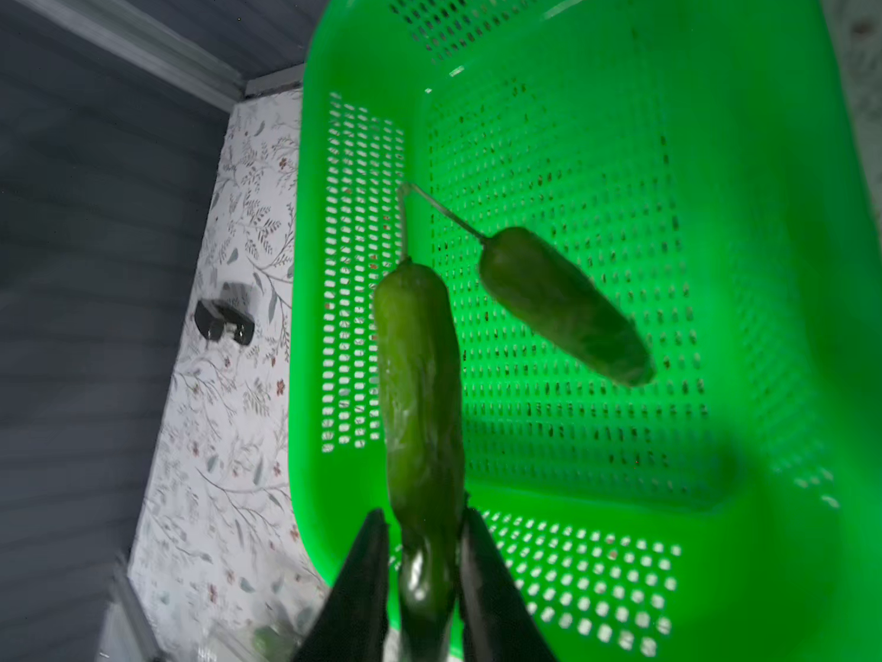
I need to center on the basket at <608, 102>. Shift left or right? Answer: Right.
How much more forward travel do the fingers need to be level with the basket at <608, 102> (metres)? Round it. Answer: 0.21 metres.
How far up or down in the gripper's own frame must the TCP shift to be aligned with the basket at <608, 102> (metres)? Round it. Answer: Up by 0.08 metres.
